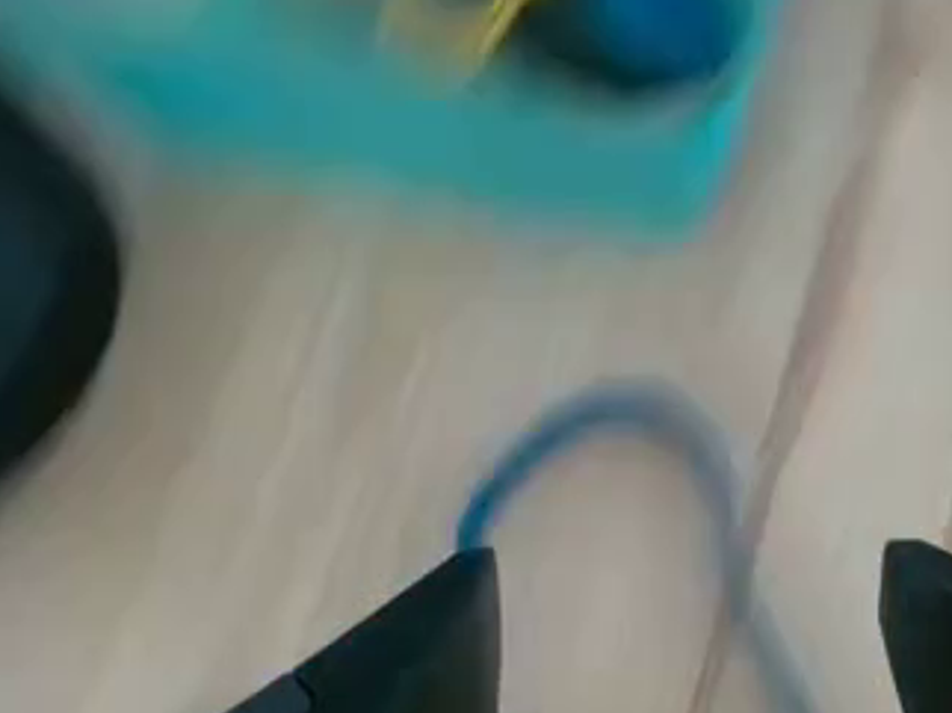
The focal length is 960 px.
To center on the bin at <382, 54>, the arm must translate left.
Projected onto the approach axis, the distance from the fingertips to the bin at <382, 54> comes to 192 millimetres.
